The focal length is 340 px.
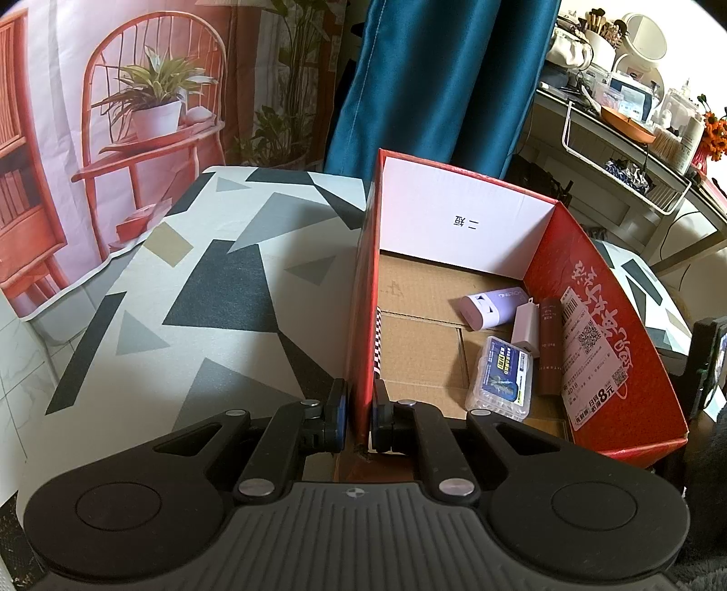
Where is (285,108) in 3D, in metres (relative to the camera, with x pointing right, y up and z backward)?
(-0.250, 0.679, -0.993)

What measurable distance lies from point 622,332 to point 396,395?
0.205 meters

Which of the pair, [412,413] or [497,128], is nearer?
[412,413]

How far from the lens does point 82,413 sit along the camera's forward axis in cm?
20.3

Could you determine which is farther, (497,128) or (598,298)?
(497,128)

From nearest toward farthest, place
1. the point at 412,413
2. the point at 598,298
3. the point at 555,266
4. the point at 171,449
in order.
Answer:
1. the point at 171,449
2. the point at 412,413
3. the point at 598,298
4. the point at 555,266

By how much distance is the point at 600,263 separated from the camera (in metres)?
0.265

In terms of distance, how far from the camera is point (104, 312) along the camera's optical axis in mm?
277

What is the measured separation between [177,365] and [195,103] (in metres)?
0.804

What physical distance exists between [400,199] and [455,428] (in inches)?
12.25

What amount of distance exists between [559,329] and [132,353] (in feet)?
1.361

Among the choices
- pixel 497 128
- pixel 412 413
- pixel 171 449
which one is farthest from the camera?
pixel 497 128

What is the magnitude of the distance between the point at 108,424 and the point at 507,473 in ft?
0.918

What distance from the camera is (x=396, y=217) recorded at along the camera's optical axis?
371mm

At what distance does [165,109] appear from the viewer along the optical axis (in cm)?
64.9

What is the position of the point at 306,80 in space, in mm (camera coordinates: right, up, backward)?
(-184, 801, -993)

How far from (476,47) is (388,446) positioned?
1.841 feet

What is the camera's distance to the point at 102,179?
61.1cm

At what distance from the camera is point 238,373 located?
0.267 m

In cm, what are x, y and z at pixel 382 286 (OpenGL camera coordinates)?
(2.6, 2.4, -36.9)

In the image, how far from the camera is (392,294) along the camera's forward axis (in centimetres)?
36.3

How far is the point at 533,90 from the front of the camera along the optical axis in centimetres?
47.5

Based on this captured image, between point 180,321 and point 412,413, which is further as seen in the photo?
point 180,321
